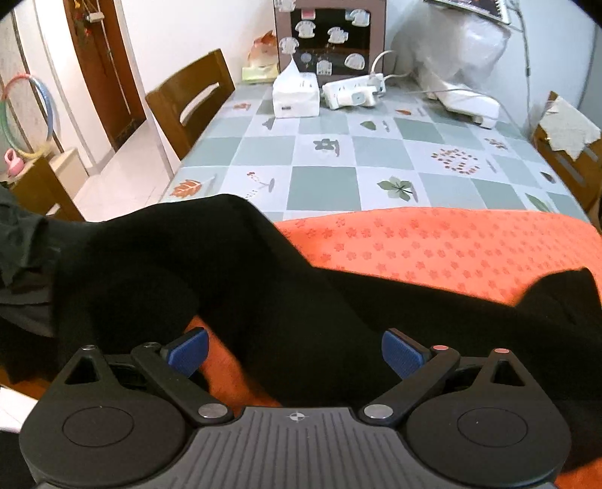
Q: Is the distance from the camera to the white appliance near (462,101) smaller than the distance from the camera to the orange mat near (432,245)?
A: No
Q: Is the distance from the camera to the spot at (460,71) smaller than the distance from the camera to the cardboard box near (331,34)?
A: Yes
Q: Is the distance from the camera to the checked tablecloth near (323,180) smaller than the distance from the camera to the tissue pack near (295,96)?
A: Yes
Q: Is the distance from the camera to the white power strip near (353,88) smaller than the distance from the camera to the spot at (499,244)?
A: No
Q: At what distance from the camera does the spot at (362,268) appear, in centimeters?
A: 28.9 centimeters, roughly.
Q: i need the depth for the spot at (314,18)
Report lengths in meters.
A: It's about 0.483 meters away.
